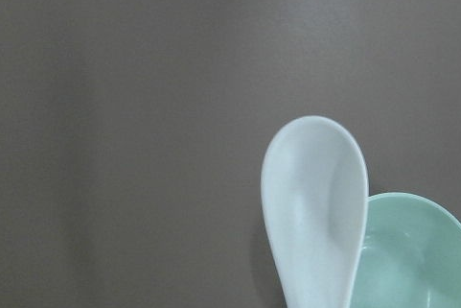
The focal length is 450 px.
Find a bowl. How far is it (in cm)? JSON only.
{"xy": [419, 293], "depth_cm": 35.8}
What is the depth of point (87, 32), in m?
0.357
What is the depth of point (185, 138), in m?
0.356
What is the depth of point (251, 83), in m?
0.377
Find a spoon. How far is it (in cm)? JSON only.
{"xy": [312, 173], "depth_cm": 20.4}
